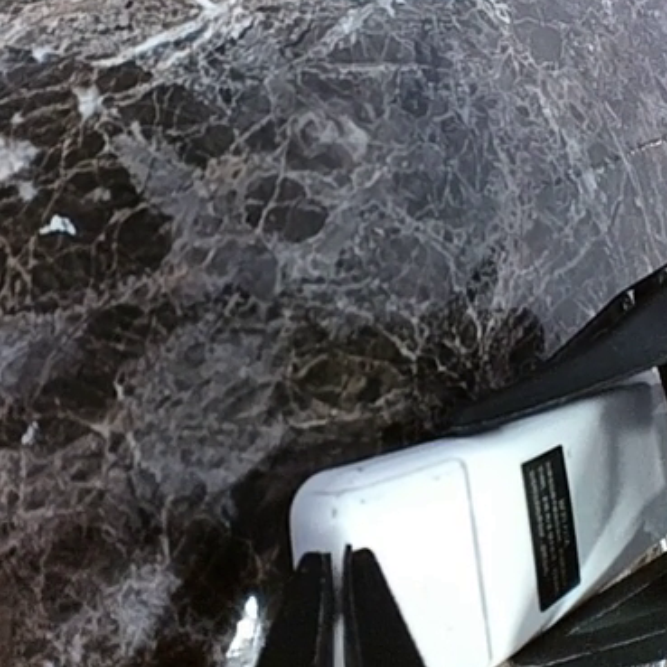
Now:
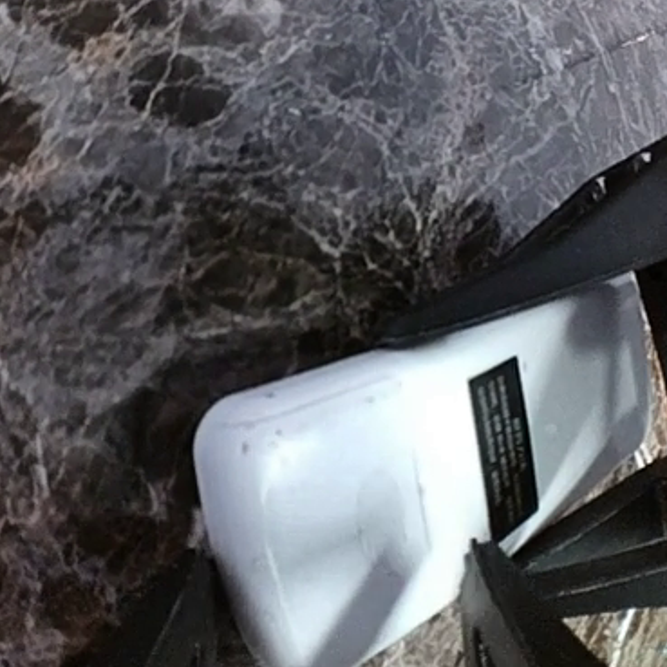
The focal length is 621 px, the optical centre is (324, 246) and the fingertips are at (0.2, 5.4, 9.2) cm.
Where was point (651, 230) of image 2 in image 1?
out of view
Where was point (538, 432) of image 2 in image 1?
[579, 512]
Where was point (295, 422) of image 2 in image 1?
[377, 493]
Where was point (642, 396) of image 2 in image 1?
out of view
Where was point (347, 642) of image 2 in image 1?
out of view
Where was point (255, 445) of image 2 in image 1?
[343, 511]
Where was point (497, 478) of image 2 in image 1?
[545, 551]
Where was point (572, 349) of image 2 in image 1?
[608, 440]
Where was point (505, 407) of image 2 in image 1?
[552, 489]
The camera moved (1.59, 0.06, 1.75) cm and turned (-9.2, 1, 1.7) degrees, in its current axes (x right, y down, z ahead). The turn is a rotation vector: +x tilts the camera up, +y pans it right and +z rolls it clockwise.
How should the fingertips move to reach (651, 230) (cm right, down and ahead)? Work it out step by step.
Match in image 1: out of view, so can't triangulate
Estimated depth: about 9.6 cm
Right of the camera: about 5.6 cm
Down from the camera: about -0.3 cm
From the fingertips = (right, down, depth) - fingertips = (5.6, -0.3, 9.6) - (0.2, 5.4, 9.2) = (5.4, -5.7, 0.4) cm
Between the fingers? no
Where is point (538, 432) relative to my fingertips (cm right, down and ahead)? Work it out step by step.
Match in image 1: (579, 512)
Lens distortion: too large to triangulate
Estimated depth: about 12.4 cm
Right of the camera: about 4.6 cm
Down from the camera: about 4.0 cm
From the fingertips = (right, down, depth) - fingertips = (4.6, 4.0, 12.4) - (0.2, 5.4, 9.2) = (4.4, -1.4, 3.2) cm
Between the fingers? no
